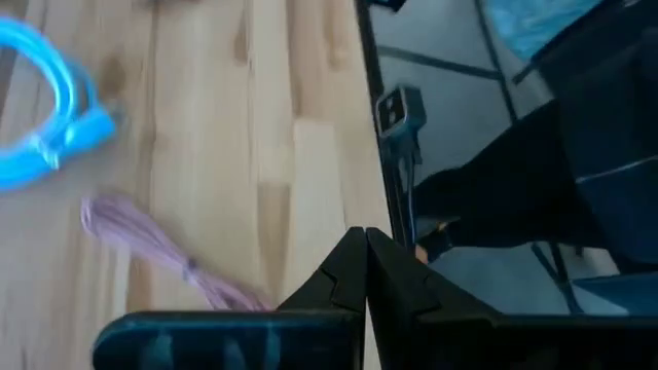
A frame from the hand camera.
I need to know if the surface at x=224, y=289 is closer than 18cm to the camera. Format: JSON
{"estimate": false}
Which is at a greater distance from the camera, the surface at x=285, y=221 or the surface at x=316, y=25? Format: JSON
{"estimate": "surface at x=316, y=25"}
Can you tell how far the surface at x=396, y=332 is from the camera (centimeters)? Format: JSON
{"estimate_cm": 6.7}
